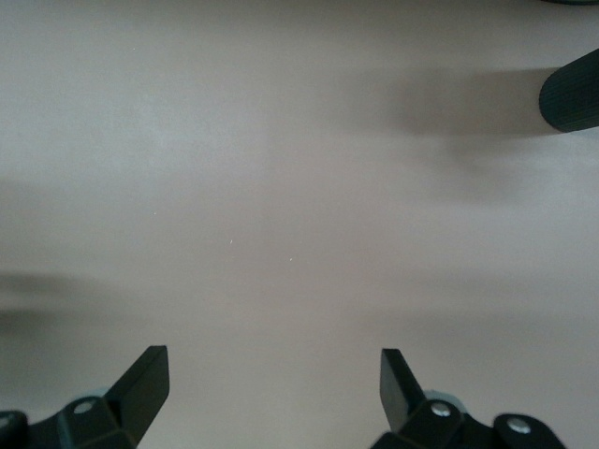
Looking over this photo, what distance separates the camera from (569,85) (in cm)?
45.5

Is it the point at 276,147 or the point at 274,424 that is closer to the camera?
the point at 276,147

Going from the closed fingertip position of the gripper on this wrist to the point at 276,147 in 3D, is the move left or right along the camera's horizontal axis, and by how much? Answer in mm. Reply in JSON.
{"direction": "left", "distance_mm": 28}

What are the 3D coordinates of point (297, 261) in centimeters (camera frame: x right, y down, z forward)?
(-0.7, 5.6, 57.4)

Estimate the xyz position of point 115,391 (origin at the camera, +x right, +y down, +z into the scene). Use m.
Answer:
(-0.060, 0.054, 0.116)

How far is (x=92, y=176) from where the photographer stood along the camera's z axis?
574mm

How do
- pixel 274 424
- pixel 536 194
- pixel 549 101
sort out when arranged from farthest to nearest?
pixel 274 424
pixel 536 194
pixel 549 101

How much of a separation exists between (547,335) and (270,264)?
17.82 inches

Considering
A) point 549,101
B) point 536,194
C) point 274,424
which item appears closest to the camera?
point 549,101

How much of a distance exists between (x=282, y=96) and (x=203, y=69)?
12.7 cm

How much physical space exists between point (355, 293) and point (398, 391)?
0.462 metres

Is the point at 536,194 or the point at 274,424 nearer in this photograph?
the point at 536,194

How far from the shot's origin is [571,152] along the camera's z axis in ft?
1.755

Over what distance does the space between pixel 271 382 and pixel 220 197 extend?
0.315 metres

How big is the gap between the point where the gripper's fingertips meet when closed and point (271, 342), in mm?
449

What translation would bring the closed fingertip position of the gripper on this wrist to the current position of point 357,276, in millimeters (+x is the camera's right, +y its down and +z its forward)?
(98, 20, 408)

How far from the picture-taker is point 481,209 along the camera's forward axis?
0.551 metres

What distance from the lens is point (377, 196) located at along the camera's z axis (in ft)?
1.826

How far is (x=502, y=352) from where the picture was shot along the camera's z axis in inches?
22.58

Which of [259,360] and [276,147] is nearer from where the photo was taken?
[276,147]

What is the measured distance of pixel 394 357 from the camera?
13.5cm

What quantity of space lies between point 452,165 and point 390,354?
470 millimetres

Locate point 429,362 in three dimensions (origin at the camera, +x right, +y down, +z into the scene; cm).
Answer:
(20.5, 22.1, 58.1)

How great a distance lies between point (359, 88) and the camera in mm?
539

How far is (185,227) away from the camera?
1.891ft

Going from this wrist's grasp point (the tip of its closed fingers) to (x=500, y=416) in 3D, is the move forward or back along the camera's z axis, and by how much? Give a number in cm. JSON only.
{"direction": "back", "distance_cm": 6.3}

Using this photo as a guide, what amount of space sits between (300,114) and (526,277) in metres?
0.430
